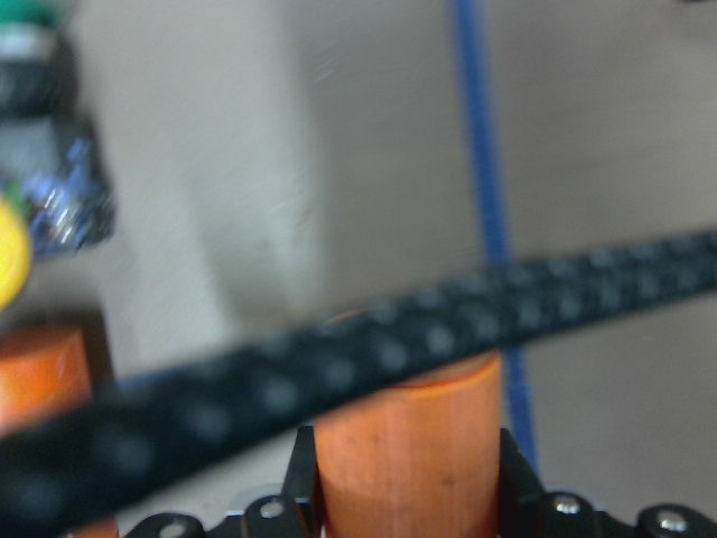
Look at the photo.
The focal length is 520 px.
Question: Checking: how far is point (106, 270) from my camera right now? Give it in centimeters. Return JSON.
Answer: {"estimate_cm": 19.6}

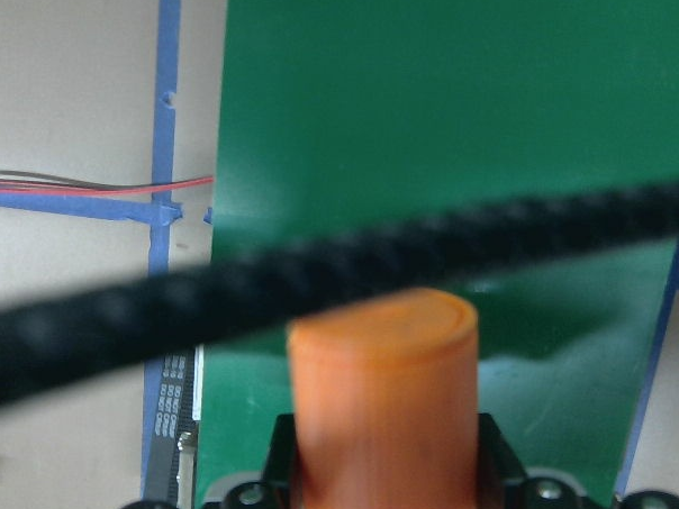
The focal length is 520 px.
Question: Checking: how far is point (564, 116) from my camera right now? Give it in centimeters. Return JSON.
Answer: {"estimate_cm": 16.3}

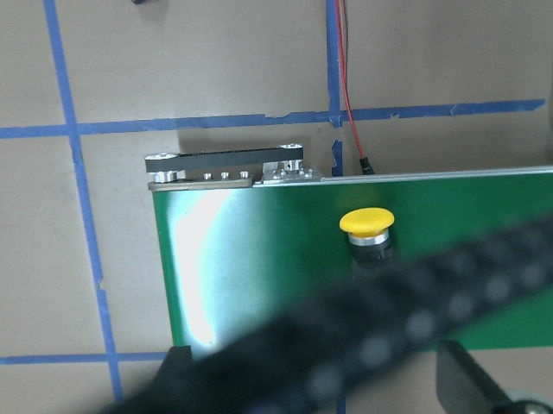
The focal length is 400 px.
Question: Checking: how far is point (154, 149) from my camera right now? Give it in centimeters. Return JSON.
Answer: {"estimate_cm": 37.1}

